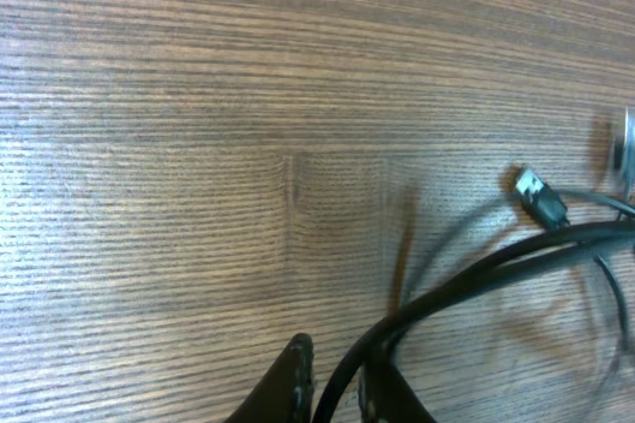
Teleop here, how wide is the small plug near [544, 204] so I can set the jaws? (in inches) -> 0.6
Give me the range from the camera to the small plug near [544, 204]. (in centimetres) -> 17.0
